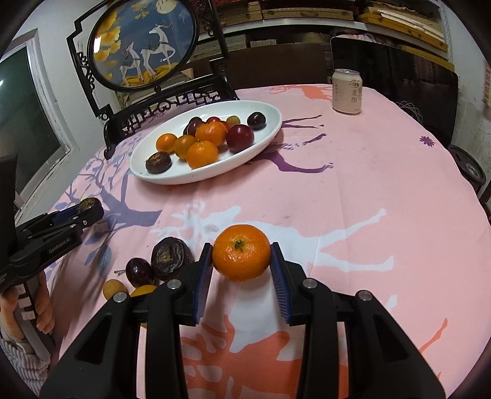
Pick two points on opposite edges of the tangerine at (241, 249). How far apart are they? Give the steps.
Real size ~ 3.6 cm
Endpoints: (241, 224), (241, 282)
Size in the image = 282 - 224 = 58 px
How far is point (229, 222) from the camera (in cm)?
18.5
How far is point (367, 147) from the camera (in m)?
0.221
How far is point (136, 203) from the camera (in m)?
0.236
